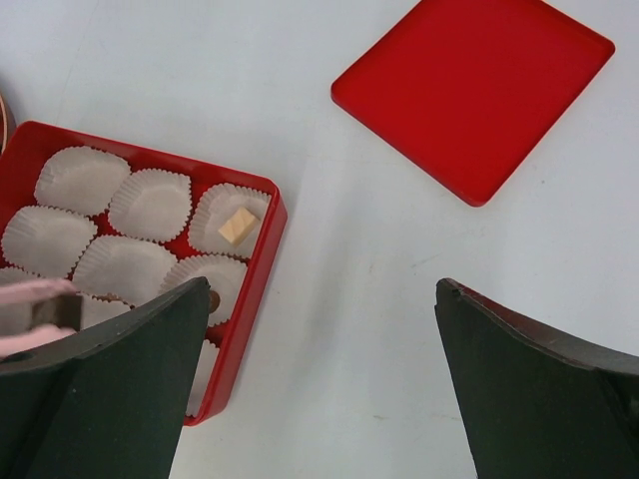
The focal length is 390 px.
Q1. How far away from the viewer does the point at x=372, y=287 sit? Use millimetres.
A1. 355 millimeters.

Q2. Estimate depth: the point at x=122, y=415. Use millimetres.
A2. 86 millimeters.

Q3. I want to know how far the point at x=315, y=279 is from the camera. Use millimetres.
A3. 360 millimeters.

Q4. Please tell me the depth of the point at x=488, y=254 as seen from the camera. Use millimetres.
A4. 360 millimeters.

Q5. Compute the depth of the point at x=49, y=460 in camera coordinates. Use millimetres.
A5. 67 millimeters.

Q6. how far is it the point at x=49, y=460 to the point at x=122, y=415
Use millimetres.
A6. 19 millimeters.

